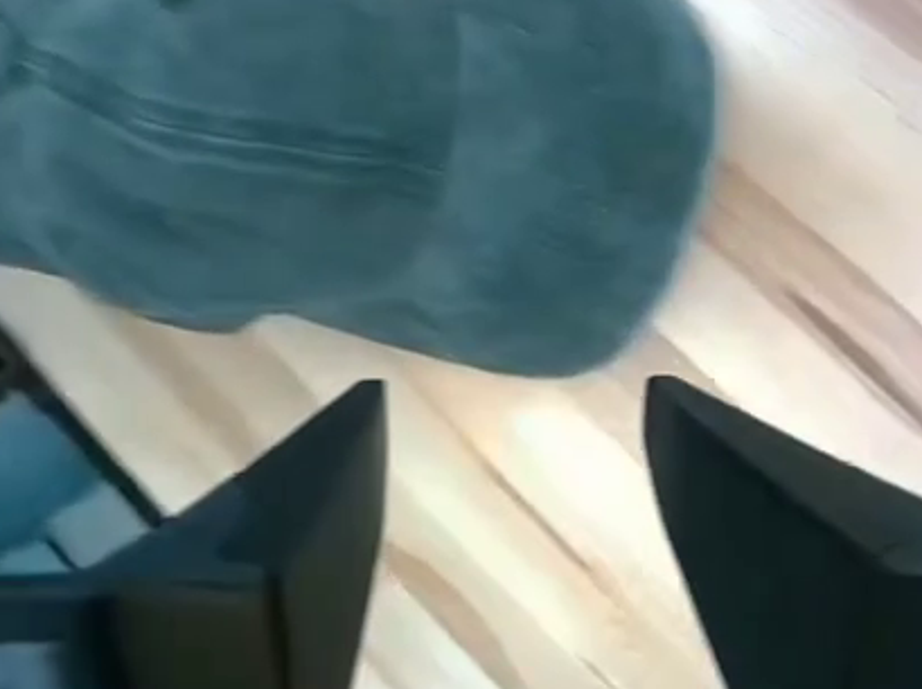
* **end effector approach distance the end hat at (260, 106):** 10.8 centimetres
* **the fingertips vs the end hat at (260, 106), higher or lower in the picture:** Lower
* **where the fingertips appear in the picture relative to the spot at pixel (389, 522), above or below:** Above
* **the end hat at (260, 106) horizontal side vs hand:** Left
